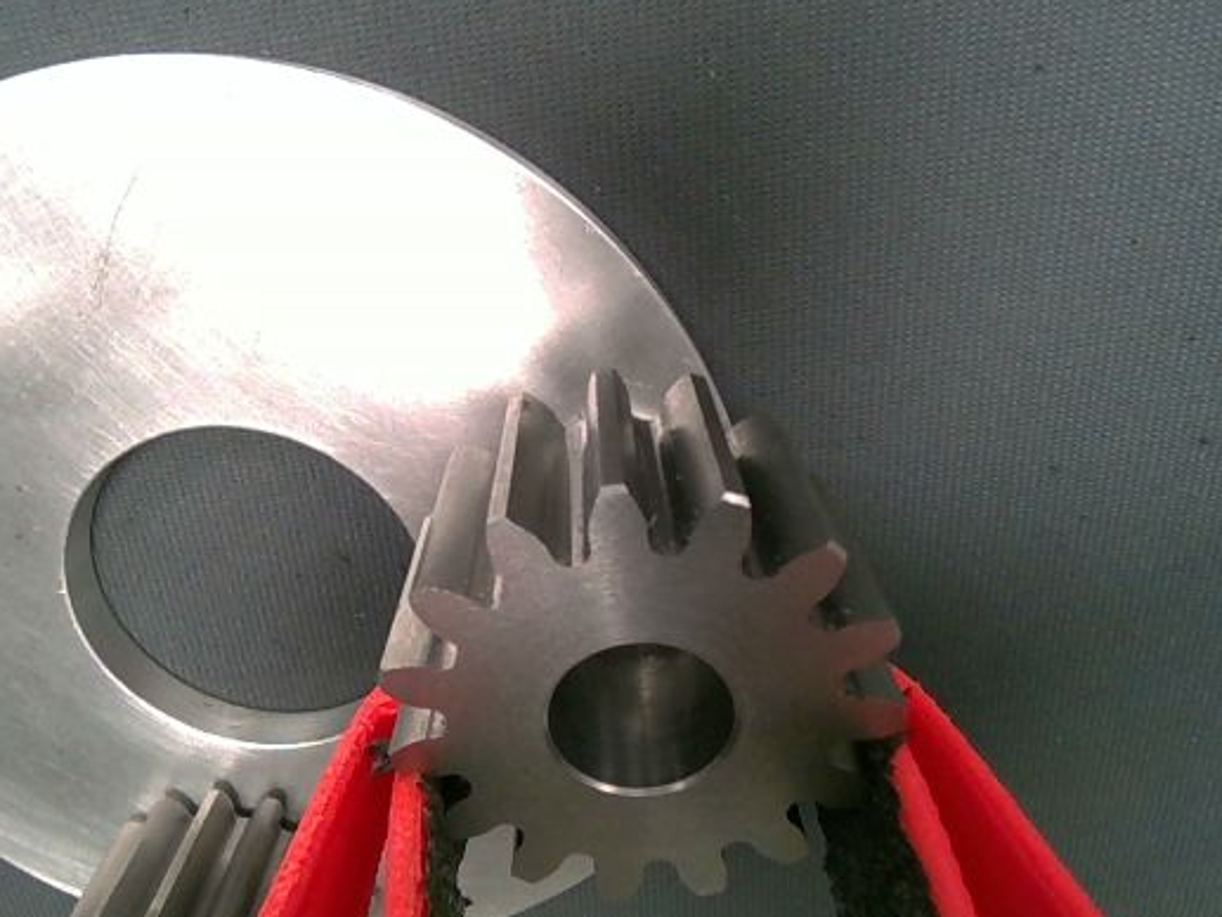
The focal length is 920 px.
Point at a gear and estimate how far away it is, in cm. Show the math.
Location: (587, 542)
Edge pixels: (423, 772), (830, 522)
Size in the image = √((830 - 423)² + (772 - 522)²) = 478 px
Actual size ≈ 3.8 cm
Distance from the camera = focal length · actual size / size in the image = 920 · 3.8 / 478 = 7.3 cm
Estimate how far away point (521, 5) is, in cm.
9.9
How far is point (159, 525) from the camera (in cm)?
12.6
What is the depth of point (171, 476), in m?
0.12
